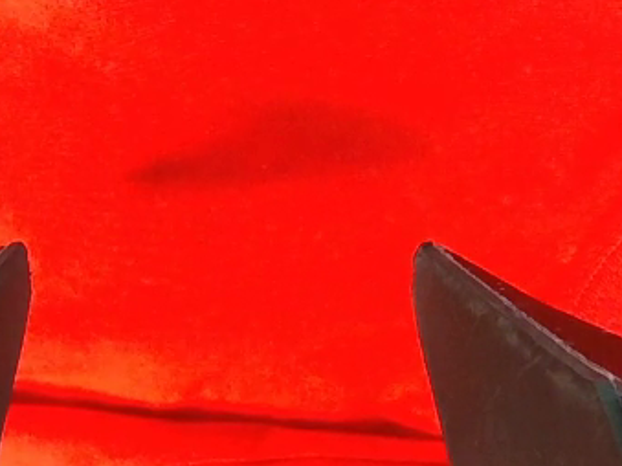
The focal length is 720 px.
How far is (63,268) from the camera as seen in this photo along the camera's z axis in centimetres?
17.0

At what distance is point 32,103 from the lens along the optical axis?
0.151 meters

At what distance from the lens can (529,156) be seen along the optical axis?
161 millimetres

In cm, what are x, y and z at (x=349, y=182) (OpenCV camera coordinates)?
(0.8, -1.1, 16.2)

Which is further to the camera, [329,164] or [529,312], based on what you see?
[329,164]

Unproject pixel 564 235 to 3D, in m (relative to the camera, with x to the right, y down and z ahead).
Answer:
(0.057, 0.000, 0.172)

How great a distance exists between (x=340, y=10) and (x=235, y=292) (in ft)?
0.232

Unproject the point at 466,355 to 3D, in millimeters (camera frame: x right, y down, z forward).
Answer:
(25, 20, 125)

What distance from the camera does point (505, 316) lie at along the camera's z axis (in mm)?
110

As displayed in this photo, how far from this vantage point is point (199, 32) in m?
0.145

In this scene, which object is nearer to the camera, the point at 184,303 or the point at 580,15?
the point at 580,15

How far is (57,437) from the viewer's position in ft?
0.623

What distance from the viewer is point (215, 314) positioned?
17.7 centimetres

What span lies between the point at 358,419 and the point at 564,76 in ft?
0.323

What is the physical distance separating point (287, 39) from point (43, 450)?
0.416 ft

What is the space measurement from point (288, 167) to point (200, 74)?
0.028 m

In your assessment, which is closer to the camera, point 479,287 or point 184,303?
point 479,287

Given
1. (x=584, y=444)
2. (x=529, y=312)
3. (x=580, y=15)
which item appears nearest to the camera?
(x=584, y=444)

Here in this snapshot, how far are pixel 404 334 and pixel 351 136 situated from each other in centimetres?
5.3

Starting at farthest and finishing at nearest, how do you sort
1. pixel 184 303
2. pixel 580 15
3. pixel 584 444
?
pixel 184 303 > pixel 580 15 > pixel 584 444

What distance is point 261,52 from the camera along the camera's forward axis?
148 millimetres

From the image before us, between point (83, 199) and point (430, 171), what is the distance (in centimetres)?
7.8

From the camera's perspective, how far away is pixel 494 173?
0.162 meters
